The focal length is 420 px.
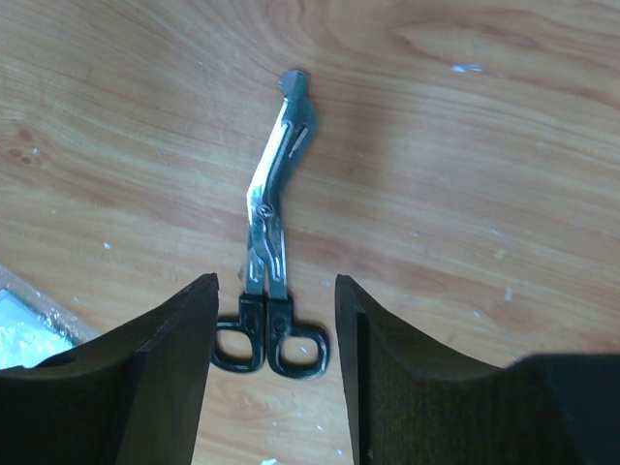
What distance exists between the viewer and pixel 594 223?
0.552 feet

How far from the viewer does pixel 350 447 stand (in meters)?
0.23

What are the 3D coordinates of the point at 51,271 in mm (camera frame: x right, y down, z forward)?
(-128, 20, 201)

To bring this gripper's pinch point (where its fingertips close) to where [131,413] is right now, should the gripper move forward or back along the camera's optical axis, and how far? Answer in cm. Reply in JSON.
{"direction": "back", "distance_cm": 8.0}

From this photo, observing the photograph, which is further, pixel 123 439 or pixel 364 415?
pixel 364 415

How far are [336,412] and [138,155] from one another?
16.3cm

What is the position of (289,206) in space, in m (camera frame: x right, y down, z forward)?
(-0.009, -0.011, 0.176)

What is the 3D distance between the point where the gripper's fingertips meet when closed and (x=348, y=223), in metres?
0.05

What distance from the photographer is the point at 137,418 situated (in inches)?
2.81

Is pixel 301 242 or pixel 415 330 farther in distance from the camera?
pixel 301 242

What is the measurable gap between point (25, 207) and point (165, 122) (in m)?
0.08

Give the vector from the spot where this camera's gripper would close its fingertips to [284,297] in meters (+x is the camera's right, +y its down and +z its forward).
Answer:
(0.001, 0.011, 0.043)

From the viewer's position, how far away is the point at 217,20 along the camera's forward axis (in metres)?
0.15

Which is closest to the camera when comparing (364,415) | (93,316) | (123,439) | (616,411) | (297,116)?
(616,411)

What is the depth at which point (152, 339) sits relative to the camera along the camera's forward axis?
86mm

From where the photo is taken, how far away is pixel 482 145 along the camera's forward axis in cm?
15.9

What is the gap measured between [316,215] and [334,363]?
0.263ft

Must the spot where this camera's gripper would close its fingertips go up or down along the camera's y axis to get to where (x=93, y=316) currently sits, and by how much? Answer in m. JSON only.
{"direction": "down", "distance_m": 0.025}

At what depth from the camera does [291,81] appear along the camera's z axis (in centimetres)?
15.3

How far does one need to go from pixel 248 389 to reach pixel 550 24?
20.7cm

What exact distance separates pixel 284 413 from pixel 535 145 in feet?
0.58

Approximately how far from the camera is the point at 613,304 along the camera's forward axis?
0.599ft

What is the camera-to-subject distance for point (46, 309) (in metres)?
0.21

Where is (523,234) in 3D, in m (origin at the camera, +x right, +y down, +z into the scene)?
(0.087, 0.001, 0.173)

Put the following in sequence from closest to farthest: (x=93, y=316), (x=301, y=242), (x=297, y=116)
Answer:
1. (x=297, y=116)
2. (x=301, y=242)
3. (x=93, y=316)

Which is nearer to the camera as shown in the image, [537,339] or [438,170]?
[438,170]

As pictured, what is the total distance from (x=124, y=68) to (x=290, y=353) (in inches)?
5.82
